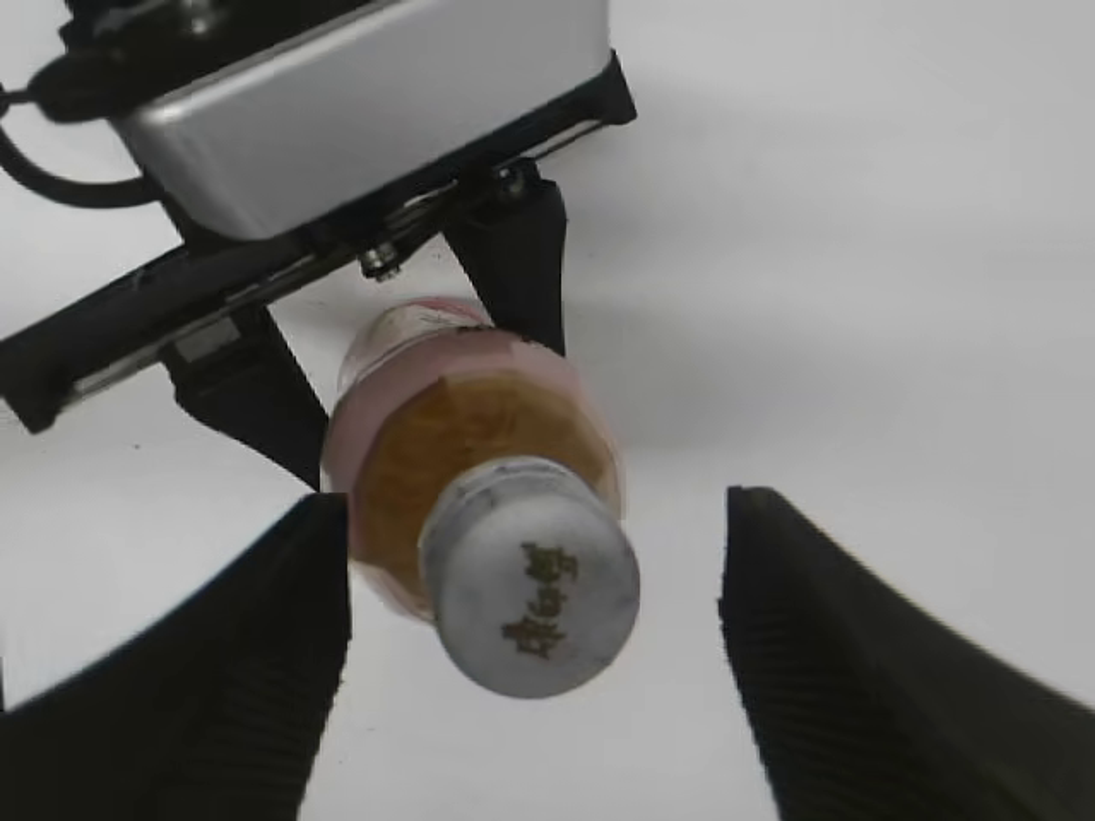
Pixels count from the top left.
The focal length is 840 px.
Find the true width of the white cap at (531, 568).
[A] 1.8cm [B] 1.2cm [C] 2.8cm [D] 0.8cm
C
